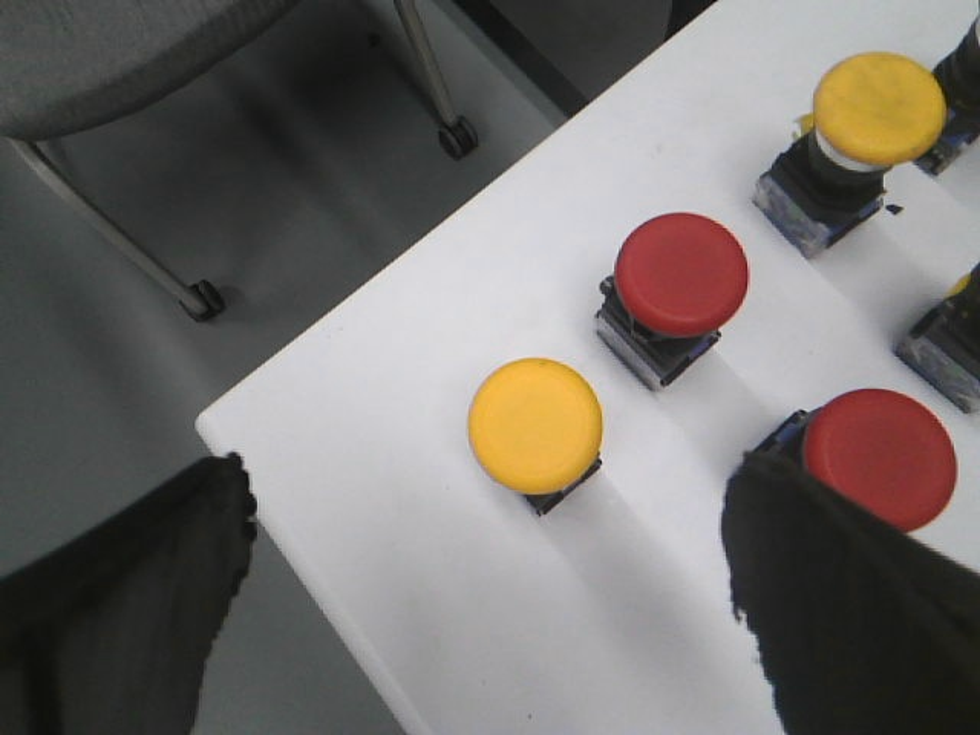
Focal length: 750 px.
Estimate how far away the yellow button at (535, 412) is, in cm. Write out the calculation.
True span ≈ 4.2 cm
Opposite edges: (535, 359), (535, 493)
Span in pixels = 493 − 359 = 134 px
Distance = focal length × true span / span in pixels = 750 × 4.2 / 134 = 23.5 cm
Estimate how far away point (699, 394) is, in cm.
29.4
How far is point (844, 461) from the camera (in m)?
0.216
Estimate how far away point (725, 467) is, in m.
0.285
